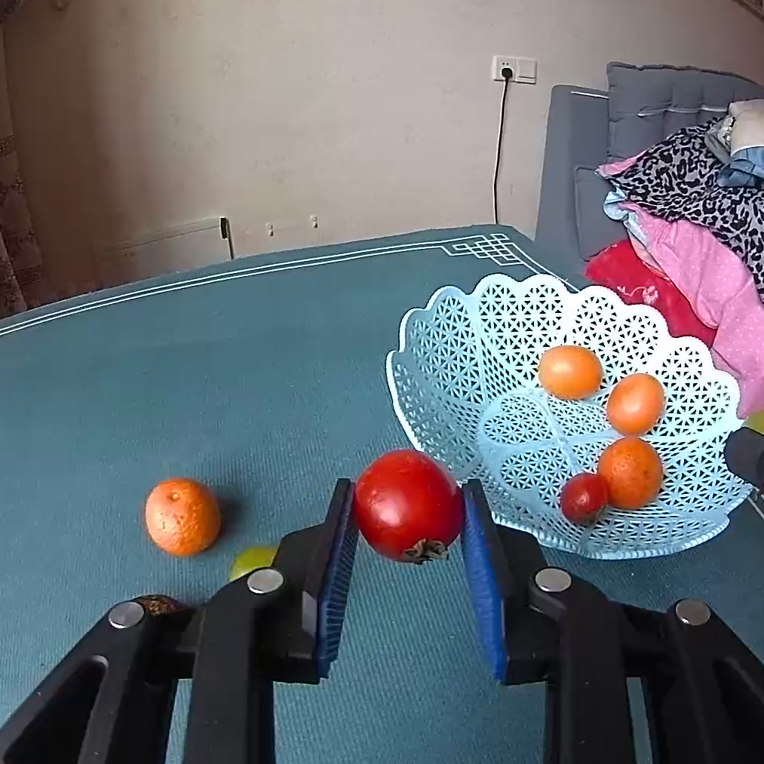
Give me the depth of the orange mandarin at 181,517. In millimetres, please. A rough figure will do. Return JSON.
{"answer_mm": 196}
What's the grasp width for the red tomato at 407,505? In millimetres, please. A rough figure will do. Return JSON.
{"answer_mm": 28}
Give me the range from the camera to the light-blue lattice basket at 471,343. In millimetres, please. A rough figure will do. Return JSON.
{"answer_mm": 308}
